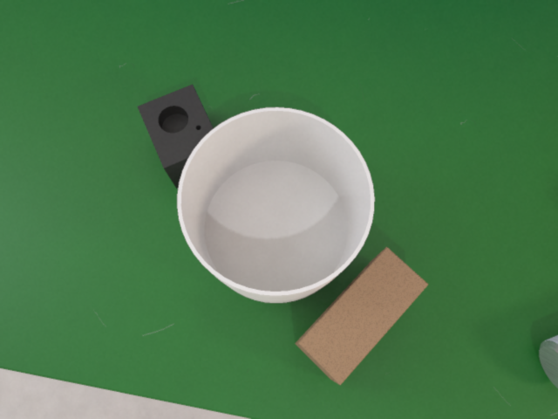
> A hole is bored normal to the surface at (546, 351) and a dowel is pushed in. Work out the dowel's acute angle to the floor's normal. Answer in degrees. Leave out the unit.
90
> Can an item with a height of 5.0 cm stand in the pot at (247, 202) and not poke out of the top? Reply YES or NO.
YES
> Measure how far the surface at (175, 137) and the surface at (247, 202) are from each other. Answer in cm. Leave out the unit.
9.9
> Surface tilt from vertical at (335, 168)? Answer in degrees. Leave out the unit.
2
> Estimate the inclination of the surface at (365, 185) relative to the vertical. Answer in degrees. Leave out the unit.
3
